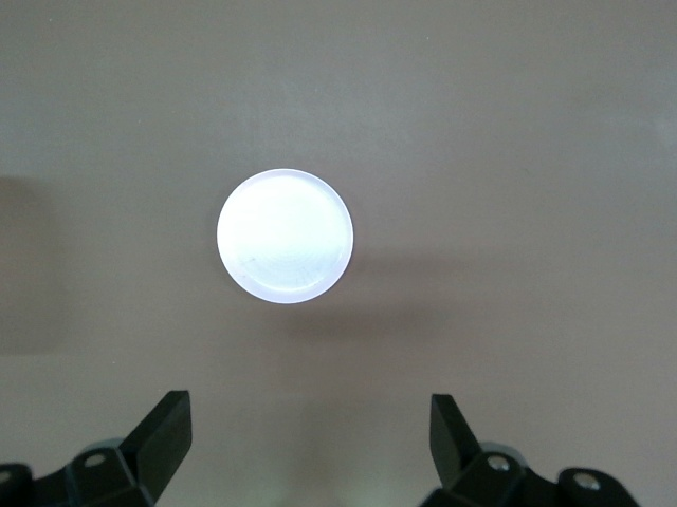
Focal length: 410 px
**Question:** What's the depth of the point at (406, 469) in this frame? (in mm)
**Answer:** 629 millimeters from the camera.

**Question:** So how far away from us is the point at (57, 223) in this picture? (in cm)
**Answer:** About 56.8 centimeters.

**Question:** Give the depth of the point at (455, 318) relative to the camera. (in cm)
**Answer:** Estimated at 59.2 centimeters.

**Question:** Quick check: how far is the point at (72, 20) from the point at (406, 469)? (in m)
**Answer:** It comes to 0.785 meters.

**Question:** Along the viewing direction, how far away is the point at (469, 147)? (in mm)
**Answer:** About 554 millimeters from the camera.

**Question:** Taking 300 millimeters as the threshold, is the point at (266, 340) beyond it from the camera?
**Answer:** Yep

